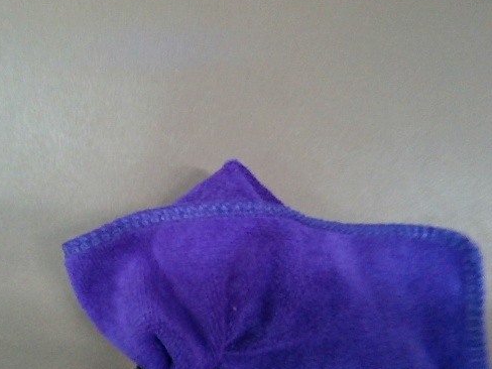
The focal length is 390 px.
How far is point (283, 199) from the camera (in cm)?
16.7
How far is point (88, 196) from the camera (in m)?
0.163
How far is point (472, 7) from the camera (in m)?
0.169
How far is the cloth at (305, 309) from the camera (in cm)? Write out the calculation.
Real size ~ 15.3 cm
Edges: (92, 319), (482, 301)
Size in pixels = sqrt((482 - 92)**2 + (319 - 301)**2) = 390 px
Distance from the camera = focal length * real size / size in pixels = 390 * 15.3 / 390 = 15.3 cm
